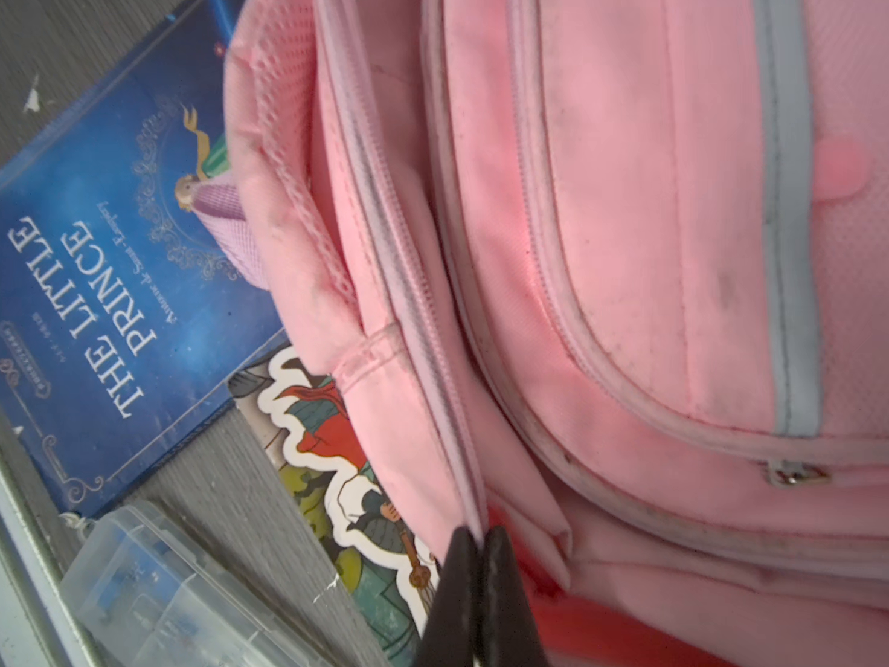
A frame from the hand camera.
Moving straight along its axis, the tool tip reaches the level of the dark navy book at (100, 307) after 10 centimeters.
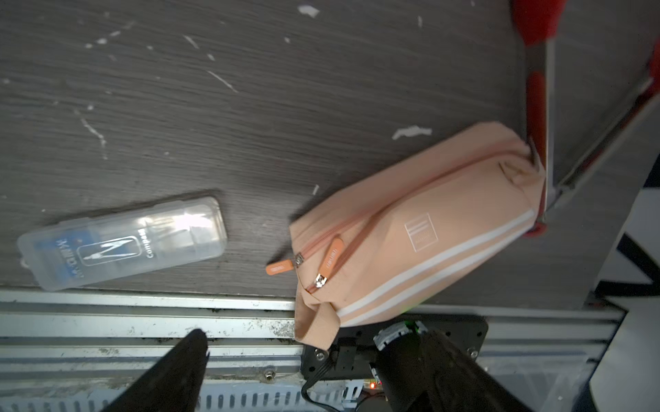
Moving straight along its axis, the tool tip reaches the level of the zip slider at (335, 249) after 8 centimeters.
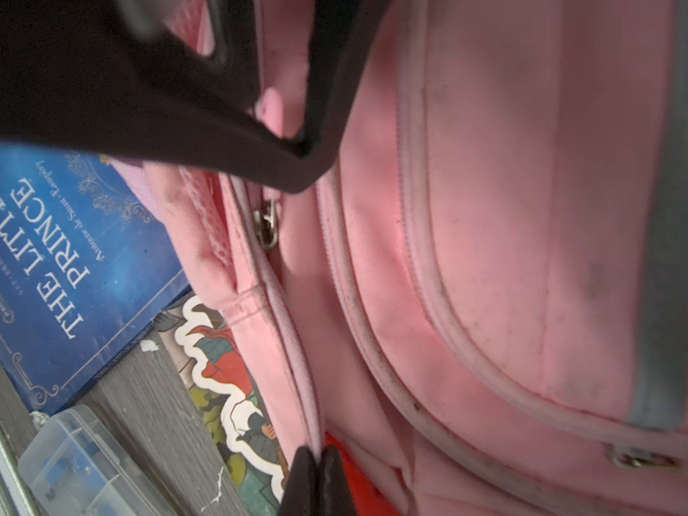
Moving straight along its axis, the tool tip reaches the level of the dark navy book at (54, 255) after 10 centimeters.
